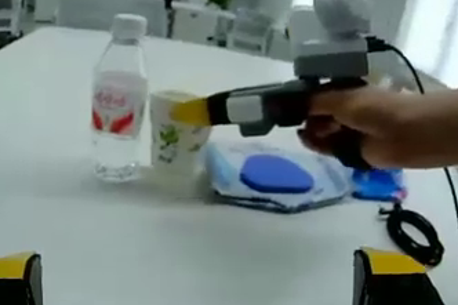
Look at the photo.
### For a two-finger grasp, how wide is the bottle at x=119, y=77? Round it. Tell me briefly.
In reality, the bottle at x=119, y=77 is 5 centimetres wide.

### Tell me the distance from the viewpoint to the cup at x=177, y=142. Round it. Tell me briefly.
Along the camera's viewing axis, the cup at x=177, y=142 is 31 centimetres out.

